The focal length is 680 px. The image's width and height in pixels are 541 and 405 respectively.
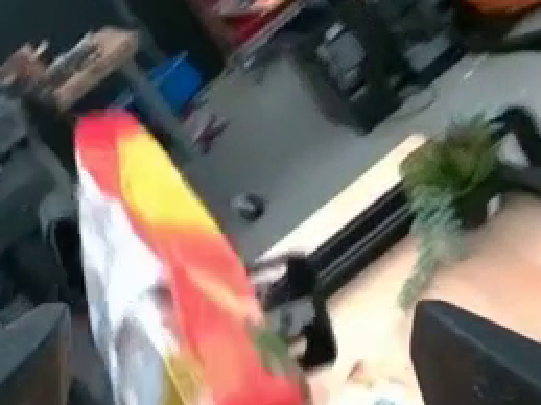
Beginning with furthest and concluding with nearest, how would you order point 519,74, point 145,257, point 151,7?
point 151,7 → point 519,74 → point 145,257

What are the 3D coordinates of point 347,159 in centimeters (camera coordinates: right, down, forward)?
(30.4, -17.4, 284.4)

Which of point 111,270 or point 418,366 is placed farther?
point 111,270

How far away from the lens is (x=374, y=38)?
9.609ft

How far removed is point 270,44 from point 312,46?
3.718 feet

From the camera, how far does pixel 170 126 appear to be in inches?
132.53

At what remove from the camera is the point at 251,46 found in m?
3.990

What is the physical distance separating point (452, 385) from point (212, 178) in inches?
134.97

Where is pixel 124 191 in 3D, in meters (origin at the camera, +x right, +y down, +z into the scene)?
(-0.039, -0.003, 0.177)

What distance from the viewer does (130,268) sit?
162mm

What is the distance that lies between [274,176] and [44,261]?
276.7 centimetres

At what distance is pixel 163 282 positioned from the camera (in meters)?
0.153

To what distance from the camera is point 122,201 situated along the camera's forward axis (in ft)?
0.571

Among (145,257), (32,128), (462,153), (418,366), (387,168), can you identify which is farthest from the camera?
(387,168)

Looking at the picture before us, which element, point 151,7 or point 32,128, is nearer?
point 32,128

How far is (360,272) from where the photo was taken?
800 mm

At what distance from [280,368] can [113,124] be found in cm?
9.9

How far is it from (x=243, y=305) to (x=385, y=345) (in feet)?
1.827

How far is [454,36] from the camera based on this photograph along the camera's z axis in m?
3.047

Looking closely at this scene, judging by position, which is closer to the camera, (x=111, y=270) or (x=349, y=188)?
(x=111, y=270)

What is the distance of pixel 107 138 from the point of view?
0.196 meters

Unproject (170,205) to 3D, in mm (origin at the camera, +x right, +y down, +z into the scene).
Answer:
(-27, 1, 176)

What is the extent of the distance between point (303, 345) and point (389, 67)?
2783mm
